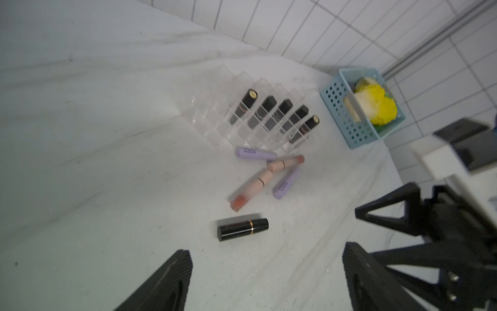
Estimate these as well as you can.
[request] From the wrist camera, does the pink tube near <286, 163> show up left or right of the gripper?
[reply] right
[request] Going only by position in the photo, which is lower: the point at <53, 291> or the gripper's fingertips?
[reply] the point at <53, 291>
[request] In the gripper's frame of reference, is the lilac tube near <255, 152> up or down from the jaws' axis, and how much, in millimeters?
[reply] down 53
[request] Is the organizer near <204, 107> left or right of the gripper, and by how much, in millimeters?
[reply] left 94
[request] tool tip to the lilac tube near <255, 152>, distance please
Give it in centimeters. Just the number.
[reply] 23.8
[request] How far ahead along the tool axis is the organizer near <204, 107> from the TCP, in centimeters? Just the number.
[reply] 25.5
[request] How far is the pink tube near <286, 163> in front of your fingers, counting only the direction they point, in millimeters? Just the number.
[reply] 247
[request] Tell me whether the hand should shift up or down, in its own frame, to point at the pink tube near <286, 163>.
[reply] down
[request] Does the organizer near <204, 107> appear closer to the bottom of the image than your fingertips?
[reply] no
